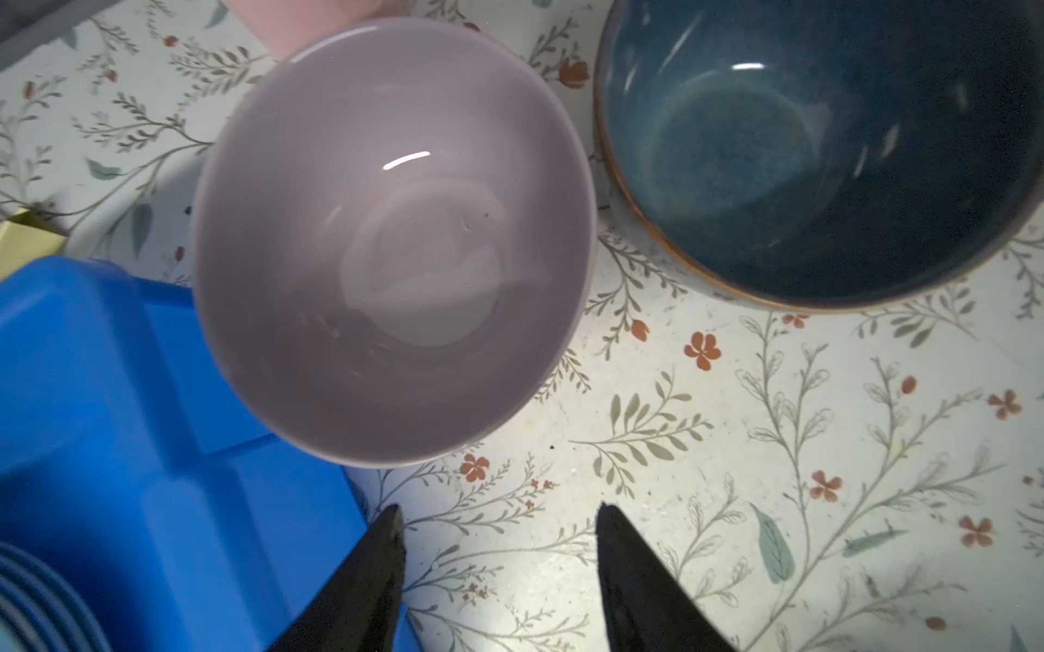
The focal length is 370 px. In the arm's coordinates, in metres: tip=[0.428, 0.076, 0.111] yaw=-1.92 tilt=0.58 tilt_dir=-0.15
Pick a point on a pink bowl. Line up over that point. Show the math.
Pink bowl: pixel (396, 242)
Where the gripper would land: (523, 441)
Error right in the image ≈ -0.067 m
Error up in the image ≈ 0.098 m
Image right, in the arm's axes = (cos(yaw), sin(yaw)) = (cos(-1.92), sin(-1.92)) = (-0.342, -0.940)
Image up, in the arm's axes = (-sin(yaw), cos(yaw)) = (0.940, -0.342)
Move = error right · image right + error up · image up = -0.067 · (-0.342, -0.940) + 0.098 · (0.940, -0.342) = (0.115, 0.029) m
New position = tip + move = (0.428, 0.076) + (0.115, 0.029) = (0.543, 0.105) m
Length of the move = √(0.115² + 0.029²) = 0.119 m
Already lined up (within 0.02 m)? 0.119 ≥ 0.02, so no
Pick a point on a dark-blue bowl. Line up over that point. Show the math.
Dark-blue bowl: pixel (819, 152)
Where the gripper would land: (523, 441)
Error right in the image ≈ 0.142 m
Error up in the image ≈ 0.129 m
Image right, in the arm's axes = (cos(yaw), sin(yaw)) = (cos(-1.92), sin(-1.92)) = (-0.342, -0.940)
Image up, in the arm's axes = (-sin(yaw), cos(yaw)) = (0.940, -0.342)
Move = error right · image right + error up · image up = 0.142 · (-0.342, -0.940) + 0.129 · (0.940, -0.342) = (0.073, -0.178) m
New position = tip + move = (0.428, 0.076) + (0.073, -0.178) = (0.501, -0.102) m
Length of the move = √(0.073² + (-0.178)²) = 0.192 m
Already lined up (within 0.02 m)? 0.192 ≥ 0.02, so no
